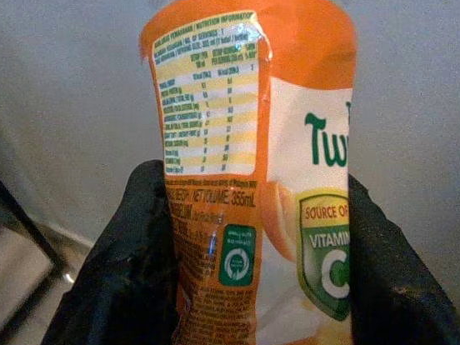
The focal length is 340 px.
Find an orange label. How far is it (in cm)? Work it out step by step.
Position in the image: (229, 51)
Edge pixels: (165, 167), (346, 167)
Size in the image = 346 − 165 = 181 px
Real size ≈ 3.6 cm
Depth = focal length × real size / size in the image = 340 × 3.6 / 181 = 6.8 cm
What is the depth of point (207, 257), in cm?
6.3
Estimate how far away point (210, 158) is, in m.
0.07
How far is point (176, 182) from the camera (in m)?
0.07
